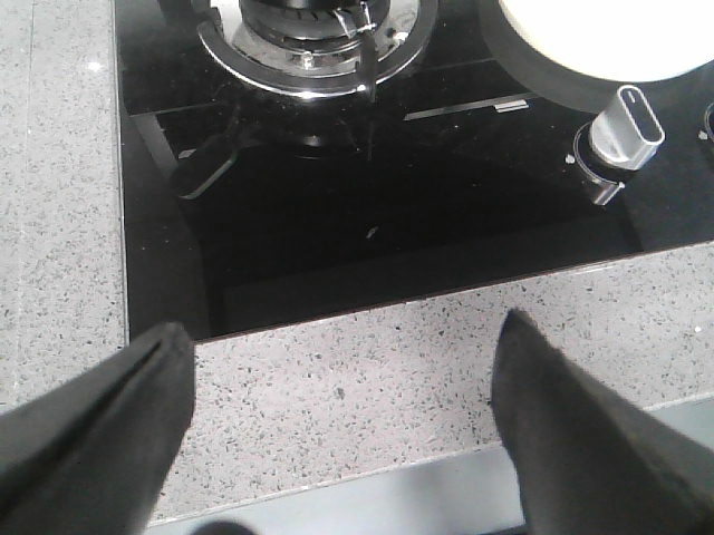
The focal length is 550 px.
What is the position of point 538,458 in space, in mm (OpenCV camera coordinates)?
(31, 37, 95)

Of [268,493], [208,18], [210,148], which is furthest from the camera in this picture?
[208,18]

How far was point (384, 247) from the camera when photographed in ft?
1.087

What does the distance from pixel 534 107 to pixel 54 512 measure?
0.370m

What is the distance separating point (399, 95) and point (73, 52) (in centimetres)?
23.5

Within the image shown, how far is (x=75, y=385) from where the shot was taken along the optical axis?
0.266 ft

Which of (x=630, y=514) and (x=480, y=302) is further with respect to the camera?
(x=480, y=302)

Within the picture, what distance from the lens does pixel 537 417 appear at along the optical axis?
9.6 cm

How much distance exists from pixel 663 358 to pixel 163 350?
0.981ft

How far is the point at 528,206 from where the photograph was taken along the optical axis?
0.345 meters

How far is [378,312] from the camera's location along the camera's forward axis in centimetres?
31.6

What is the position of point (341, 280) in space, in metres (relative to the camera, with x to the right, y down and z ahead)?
(-0.009, 0.021, 0.322)

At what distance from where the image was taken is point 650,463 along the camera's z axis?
7.0 centimetres

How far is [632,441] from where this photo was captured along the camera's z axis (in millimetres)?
73

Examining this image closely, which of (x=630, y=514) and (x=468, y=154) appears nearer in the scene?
(x=630, y=514)

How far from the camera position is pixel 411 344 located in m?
0.309

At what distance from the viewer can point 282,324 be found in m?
0.311

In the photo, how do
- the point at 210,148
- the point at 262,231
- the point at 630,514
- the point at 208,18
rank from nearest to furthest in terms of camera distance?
1. the point at 630,514
2. the point at 262,231
3. the point at 210,148
4. the point at 208,18

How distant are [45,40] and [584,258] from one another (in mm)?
399

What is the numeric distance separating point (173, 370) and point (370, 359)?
21.4cm

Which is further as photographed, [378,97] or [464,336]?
[378,97]

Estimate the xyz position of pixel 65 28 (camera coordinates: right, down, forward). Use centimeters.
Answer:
(-21.4, -15.9, 40.6)

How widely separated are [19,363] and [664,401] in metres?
0.350
